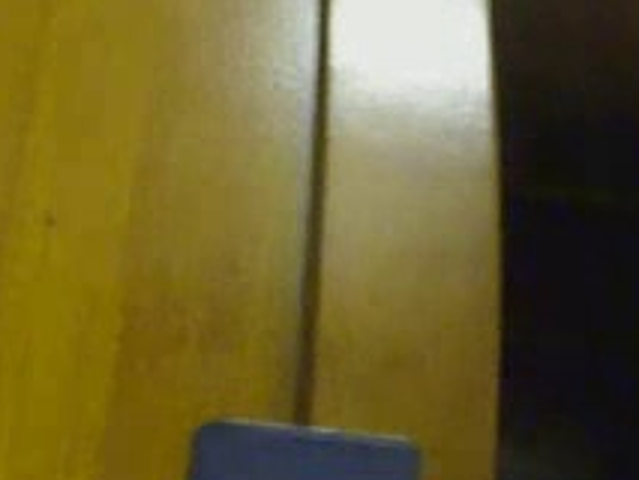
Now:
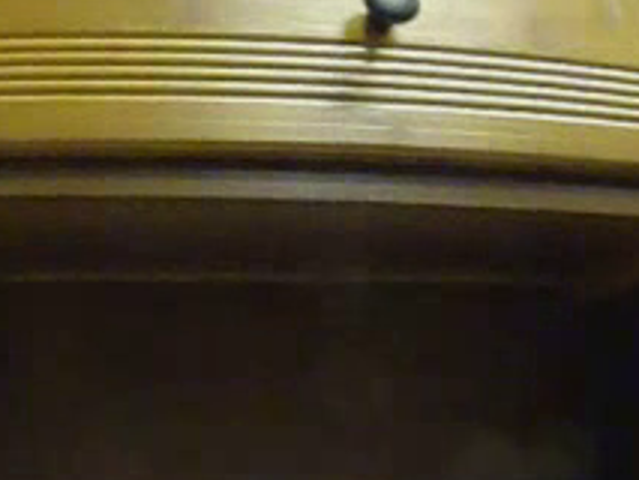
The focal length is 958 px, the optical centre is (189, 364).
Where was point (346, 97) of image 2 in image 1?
out of view
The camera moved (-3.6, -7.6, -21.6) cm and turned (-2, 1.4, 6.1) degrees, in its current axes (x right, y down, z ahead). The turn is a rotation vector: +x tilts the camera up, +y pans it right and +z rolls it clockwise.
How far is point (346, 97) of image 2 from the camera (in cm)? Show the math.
In image 1: out of view, so can't triangulate
Estimated depth ≈ 39.5 cm
